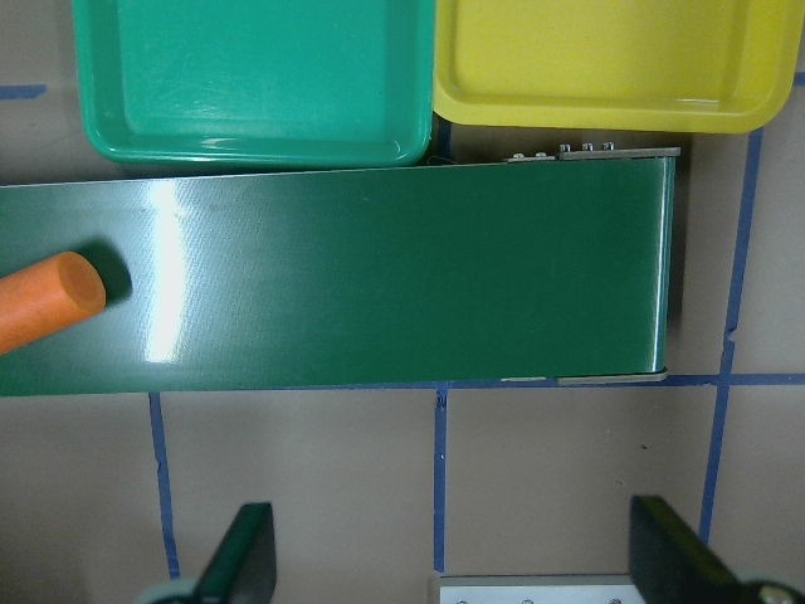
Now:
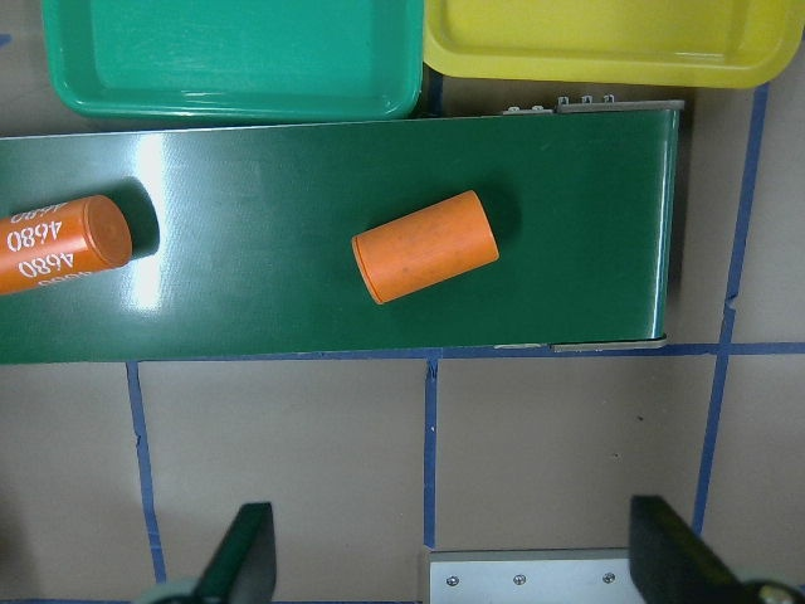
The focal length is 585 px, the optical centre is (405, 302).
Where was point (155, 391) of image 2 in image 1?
[175, 420]
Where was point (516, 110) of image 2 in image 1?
[520, 157]
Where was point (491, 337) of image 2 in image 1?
[498, 371]
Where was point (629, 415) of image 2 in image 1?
[633, 444]
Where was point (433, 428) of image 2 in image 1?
[442, 456]
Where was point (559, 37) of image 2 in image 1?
[561, 85]
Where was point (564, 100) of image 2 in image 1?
[565, 147]
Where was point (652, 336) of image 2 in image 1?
[652, 370]
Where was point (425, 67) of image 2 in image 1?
[435, 115]
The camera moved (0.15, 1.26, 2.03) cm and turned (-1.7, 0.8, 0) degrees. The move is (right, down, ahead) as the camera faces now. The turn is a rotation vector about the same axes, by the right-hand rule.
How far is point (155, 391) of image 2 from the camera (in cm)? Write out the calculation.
In image 1: (175, 420)
Lens distortion: small
Without the rotation = (175, 420) rotated by (1.7, -0.8, 0) degrees = (167, 403)
Disparity in x = 167 - 155 = 12 px
Pixels from centre = 167 - 405 = -238 px
Depth = (focal length · move right - pixels from centre · move ahead) / disparity = (585 · 0.15 - (-238) · 2.03) / 12 = (87.75 - (-483.14)) / 12 = 570.89 / 12 = 47.6 cm
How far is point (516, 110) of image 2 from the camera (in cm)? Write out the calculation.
In image 1: (520, 157)
Lens distortion: small
Without the rotation = (520, 157) rotated by (1.7, -0.8, 0) degrees = (512, 139)
Disparity in y = 139 - 110 = 29 px
Pixels from centre = 139 - 302 = -163 px
Depth = (focal length · move down - pixels from centre · move ahead) / disparity = (585 · 1.26 - (-163) · 2.03) / 29 = (737.1 - (-330.89)) / 29 = 1067.99 / 29 = 36.8 cm
